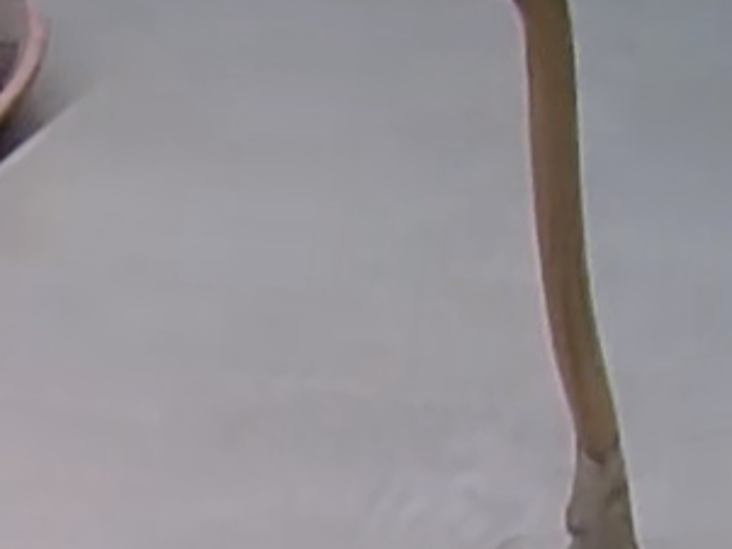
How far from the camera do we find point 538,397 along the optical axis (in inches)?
67.33

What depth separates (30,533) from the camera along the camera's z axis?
1669 millimetres

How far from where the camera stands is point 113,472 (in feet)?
5.630

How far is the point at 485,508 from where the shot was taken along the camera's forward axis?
165.0 cm

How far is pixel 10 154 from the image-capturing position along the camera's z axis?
6.450 ft

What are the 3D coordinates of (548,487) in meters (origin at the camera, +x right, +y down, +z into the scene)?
(0.178, 0.208, 1.639)

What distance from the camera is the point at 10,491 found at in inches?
66.88

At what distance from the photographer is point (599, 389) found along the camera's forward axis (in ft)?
4.422

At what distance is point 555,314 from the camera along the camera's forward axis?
1287mm

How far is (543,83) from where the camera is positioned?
1095mm
